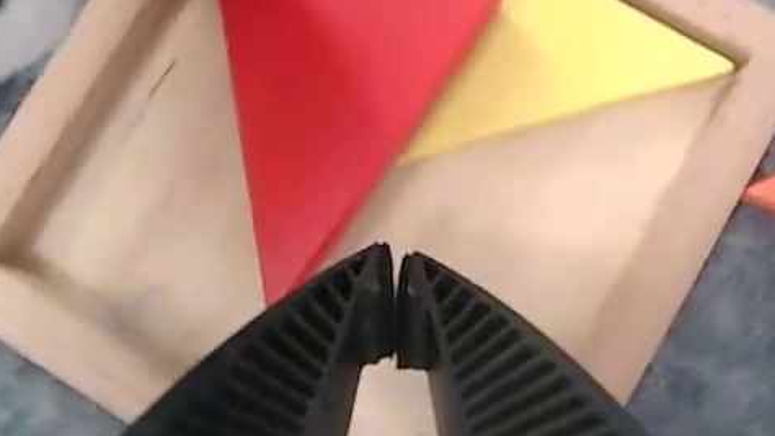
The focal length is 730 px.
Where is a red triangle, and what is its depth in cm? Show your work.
Location: (354, 18)
Opposite edges: (229, 53), (494, 13)
Apparent span = √((494 - 229)² + (53 - 13)²) = 268 px
True span ≈ 4.8 cm
Distance from the camera = focal length × true span / apparent span = 730 × 4.8 / 268 = 13.1 cm
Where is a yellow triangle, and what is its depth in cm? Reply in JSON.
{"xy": [563, 51], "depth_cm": 13.4}
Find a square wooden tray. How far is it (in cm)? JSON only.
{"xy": [97, 244], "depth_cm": 14.0}
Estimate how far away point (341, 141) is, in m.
0.126
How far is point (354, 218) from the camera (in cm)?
14.0
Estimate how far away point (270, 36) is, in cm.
13.0
